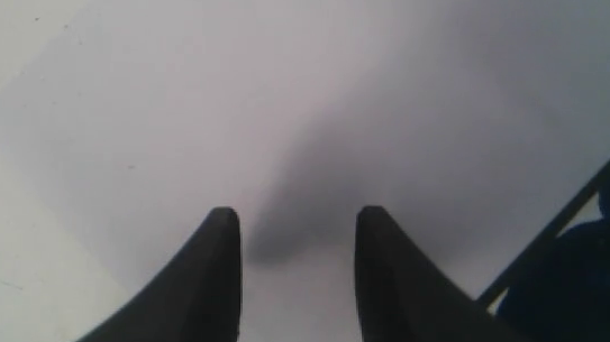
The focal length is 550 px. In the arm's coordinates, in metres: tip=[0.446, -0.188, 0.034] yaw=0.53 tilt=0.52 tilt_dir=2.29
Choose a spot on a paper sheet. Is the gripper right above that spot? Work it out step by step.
Paper sheet: pixel (270, 24)
Where the gripper would land: (301, 243)
Error right in the picture ≈ -0.007 m
Error up in the picture ≈ 0.053 m
Picture right, in the arm's axes = (cos(yaw), sin(yaw)) = (cos(0.53), sin(0.53)) = (0.863, 0.506)
Picture up, in the arm's axes = (-sin(yaw), cos(yaw)) = (-0.506, 0.863)
Move = error right × picture right + error up × picture up = -0.007 × (0.863, 0.506) + 0.053 × (-0.506, 0.863) = (-0.033, 0.042) m
Goal = tip + move = (0.446, -0.188) + (-0.033, 0.042) = (0.413, -0.146) m
Length of the move = √((-0.033)² + 0.042²) = 0.053 m
Lined up (within 0.02 m)? 0.053 ≥ 0.02, so no
